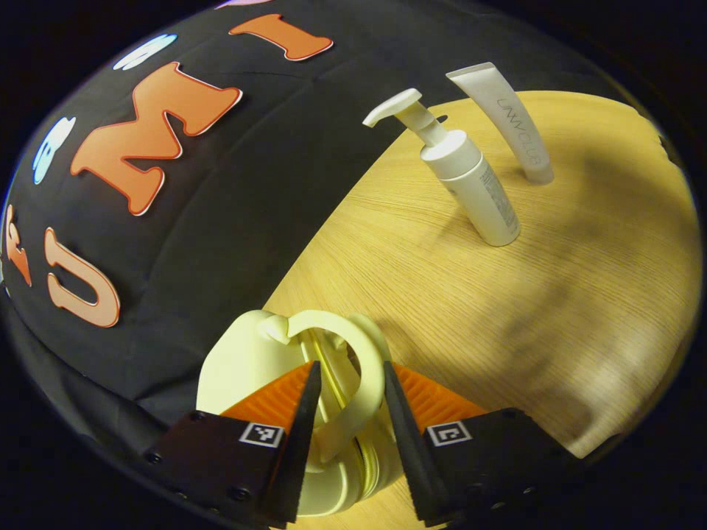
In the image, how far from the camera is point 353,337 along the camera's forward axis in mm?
169

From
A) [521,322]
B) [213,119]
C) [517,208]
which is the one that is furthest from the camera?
[213,119]

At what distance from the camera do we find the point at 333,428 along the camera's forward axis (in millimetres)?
117

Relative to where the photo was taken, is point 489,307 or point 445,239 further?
point 445,239

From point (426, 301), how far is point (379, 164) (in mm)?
481

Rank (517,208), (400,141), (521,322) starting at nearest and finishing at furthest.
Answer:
(521,322)
(517,208)
(400,141)

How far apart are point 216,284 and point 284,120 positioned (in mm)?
486

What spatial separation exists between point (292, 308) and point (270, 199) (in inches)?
11.45

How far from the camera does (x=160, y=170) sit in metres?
0.34

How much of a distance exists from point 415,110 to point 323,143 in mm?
434

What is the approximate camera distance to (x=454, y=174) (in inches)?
6.46

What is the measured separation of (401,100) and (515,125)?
145 millimetres

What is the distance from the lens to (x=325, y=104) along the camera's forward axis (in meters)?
0.44

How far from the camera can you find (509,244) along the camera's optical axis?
219 mm

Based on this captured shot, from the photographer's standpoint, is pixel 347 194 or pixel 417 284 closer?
pixel 417 284

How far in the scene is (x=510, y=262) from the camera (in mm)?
210

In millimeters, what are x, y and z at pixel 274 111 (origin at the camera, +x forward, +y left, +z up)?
(393, 170, 385)

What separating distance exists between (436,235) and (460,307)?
133 mm

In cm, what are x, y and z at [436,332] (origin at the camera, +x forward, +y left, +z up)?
(23.5, -9.0, -8.3)

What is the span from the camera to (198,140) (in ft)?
1.16

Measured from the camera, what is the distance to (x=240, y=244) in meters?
0.52

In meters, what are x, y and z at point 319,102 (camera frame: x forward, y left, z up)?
(0.426, 0.077, 0.435)

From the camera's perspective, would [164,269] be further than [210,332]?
No
